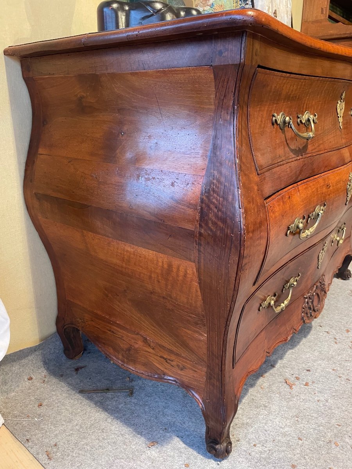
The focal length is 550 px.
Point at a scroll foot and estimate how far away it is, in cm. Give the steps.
Location: (71, 342)
Endpoints: (66, 326), (77, 358)
Size in the image = √((77 − 66)² + (358 − 326)²) = 34 px
Real size ≈ 10.9 cm
Distance from the camera = focal length × real size / size in the image = 550 × 10.9 / 34 = 176.3 cm
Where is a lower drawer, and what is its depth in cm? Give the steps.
Location: (286, 287)
Endpoints: (234, 362), (350, 210)
Size in the image = √((350 − 234)² + (362 − 210)²) = 191 px
Real size ≈ 54.1 cm
Distance from the camera = focal length × real size / size in the image = 550 × 54.1 / 191 = 155.8 cm
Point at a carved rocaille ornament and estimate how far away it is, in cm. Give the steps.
Location: (314, 301)
Endpoints: (305, 322), (324, 276)
Size in the image = √((324 − 305)² + (322 − 276)²) = 50 px
Real size ≈ 16.4 cm
Distance from the camera = focal length × real size / size in the image = 550 × 16.4 / 50 = 180.4 cm
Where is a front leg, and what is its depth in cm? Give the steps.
Location: (218, 430)
Endpoints: (216, 402), (220, 459)
Size in the image = √((220 − 216)² + (459 − 402)²) = 57 px
Real size ≈ 14.8 cm
Distance from the camera = focal length × real size / size in the image = 550 × 14.8 / 57 = 142.8 cm
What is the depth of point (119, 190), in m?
1.34
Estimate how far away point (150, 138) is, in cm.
128.6
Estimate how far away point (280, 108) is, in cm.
131.9
